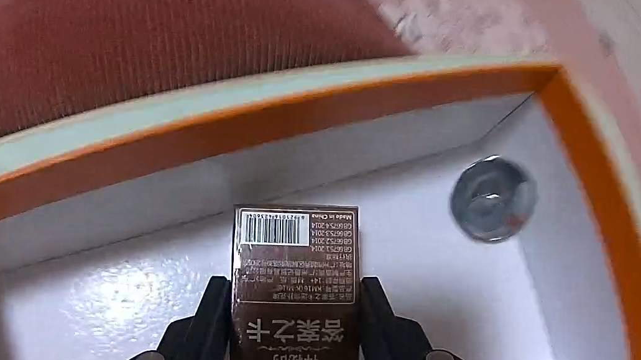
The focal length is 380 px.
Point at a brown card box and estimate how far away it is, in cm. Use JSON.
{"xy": [296, 267], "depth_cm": 11.2}
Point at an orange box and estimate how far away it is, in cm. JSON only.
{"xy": [598, 174], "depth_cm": 10.4}
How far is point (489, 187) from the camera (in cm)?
14.2
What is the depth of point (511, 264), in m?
0.154
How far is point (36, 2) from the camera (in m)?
0.160
